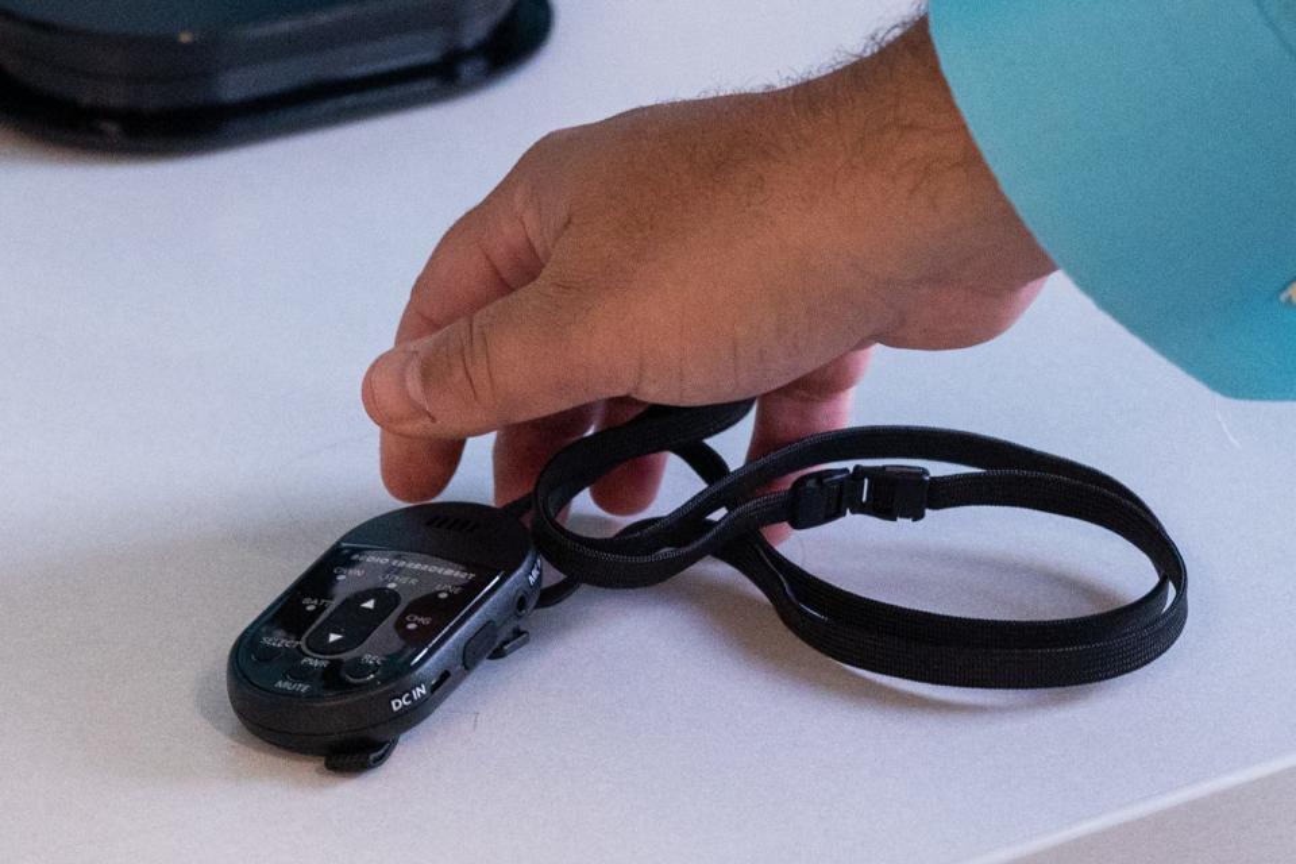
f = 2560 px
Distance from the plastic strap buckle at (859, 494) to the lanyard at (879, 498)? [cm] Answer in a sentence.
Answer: My estimate is 0.5 centimeters.
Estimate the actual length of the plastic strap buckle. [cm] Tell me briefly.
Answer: Maybe 3.0 centimeters.
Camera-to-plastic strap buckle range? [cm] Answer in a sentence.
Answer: Its depth is about 56.5 centimeters.
